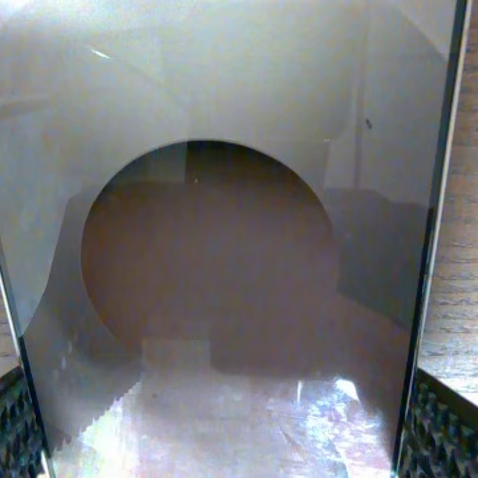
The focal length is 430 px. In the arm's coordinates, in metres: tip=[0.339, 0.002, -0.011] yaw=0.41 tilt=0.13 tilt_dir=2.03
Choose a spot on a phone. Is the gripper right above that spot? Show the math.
Phone: at (210, 137)
Going straight down, the gripper lands at: (226, 392)
Gap right in the image ≈ -0.003 m
Gap up in the image ≈ 0.056 m
Image right, in the arm's axes = (cos(yaw), sin(yaw)) = (cos(0.41), sin(0.41)) = (0.917, 0.399)
Image up, in the arm's axes = (-sin(yaw), cos(yaw)) = (-0.399, 0.917)
Move = gap right × image right + gap up × image up = -0.003 × (0.917, 0.399) + 0.056 × (-0.399, 0.917) = (-0.025, 0.050) m
Goal = tip + move = (0.339, 0.002) + (-0.025, 0.050) = (0.314, 0.052) m
Distance to move = √((-0.025)² + 0.050²) = 0.056 m
Lined up (within 0.02 m)? 0.056 ≥ 0.02, so no
